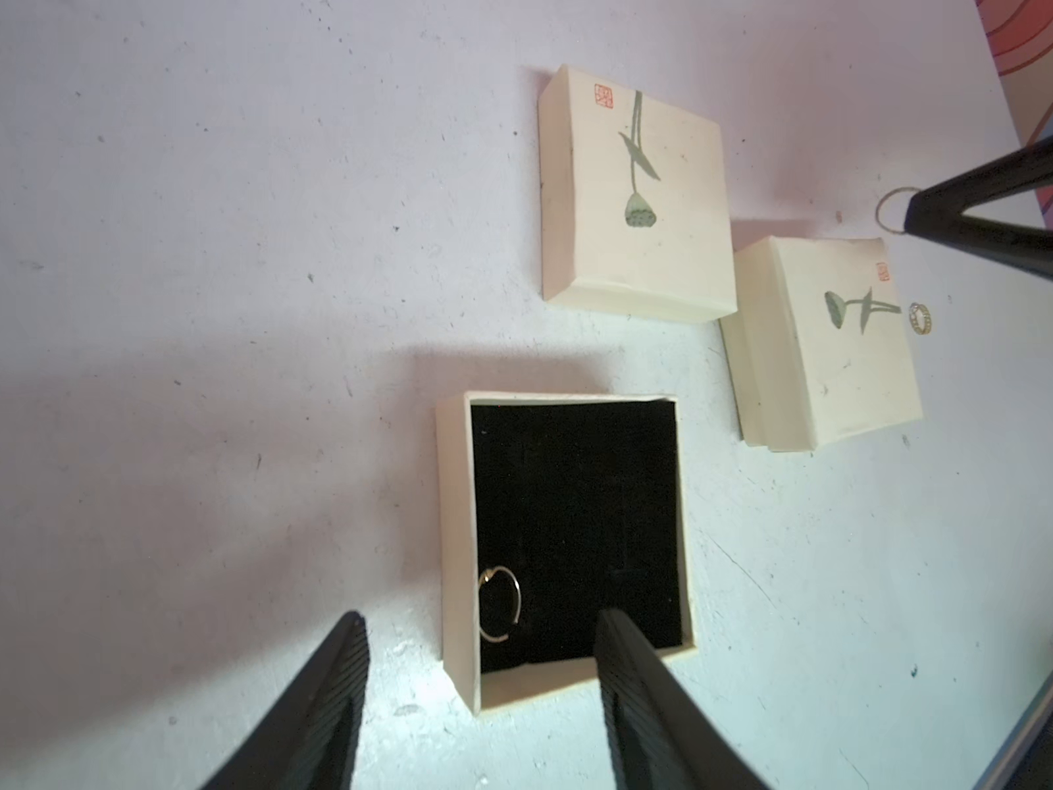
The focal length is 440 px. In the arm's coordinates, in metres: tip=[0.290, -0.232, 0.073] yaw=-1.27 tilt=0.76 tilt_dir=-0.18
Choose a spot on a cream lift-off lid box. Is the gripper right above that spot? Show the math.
Cream lift-off lid box: pixel (457, 512)
Going straight down, the gripper lands at: (409, 580)
Offset right in the picture: about 0.010 m
Offset up in the picture: about 0.021 m
Picture right, in the arm's axes = (cos(yaw), sin(yaw)) = (cos(-1.27), sin(-1.27)) = (0.296, -0.955)
Picture up, in the arm's axes = (-sin(yaw), cos(yaw)) = (0.955, 0.296)
Move = offset right * picture right + offset up * picture up = 0.010 * (0.296, -0.955) + 0.021 * (0.955, 0.296) = (0.023, -0.003) m
Target = tip + move = (0.290, -0.232) + (0.023, -0.003) = (0.313, -0.235) m
Length of the move = sqrt(0.023^2 + (-0.003)^2) = 0.023 m
Lined up (within 0.02 m)? 0.023 >= 0.02, so no
